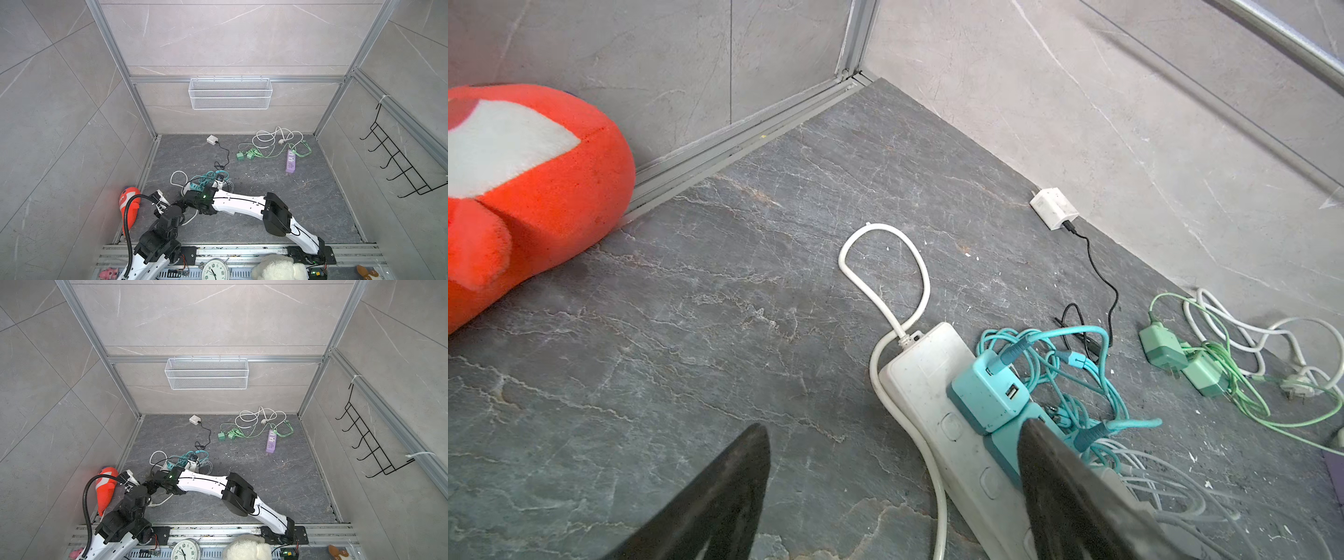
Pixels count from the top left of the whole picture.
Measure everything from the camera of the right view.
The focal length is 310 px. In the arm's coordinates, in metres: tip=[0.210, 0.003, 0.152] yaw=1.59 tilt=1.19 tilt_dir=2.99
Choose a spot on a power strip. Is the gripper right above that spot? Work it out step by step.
Power strip: pixel (925, 383)
Where the gripper would land: (804, 496)
Offset right in the image ≈ 0.074 m
Offset up in the image ≈ 0.066 m
Image right, in the arm's axes = (cos(yaw), sin(yaw)) = (cos(1.59), sin(1.59)) = (-0.019, 1.000)
Image up, in the arm's axes = (-sin(yaw), cos(yaw)) = (-1.000, -0.019)
Move = offset right · image right + offset up · image up = 0.074 · (-0.019, 1.000) + 0.066 · (-1.000, -0.019) = (-0.067, 0.073) m
Goal = tip + move = (0.210, 0.003) + (-0.067, 0.073) = (0.143, 0.076) m
Length of the move = √((-0.067)² + 0.073²) = 0.099 m
Lined up (within 0.02 m)? 0.099 ≥ 0.02, so no
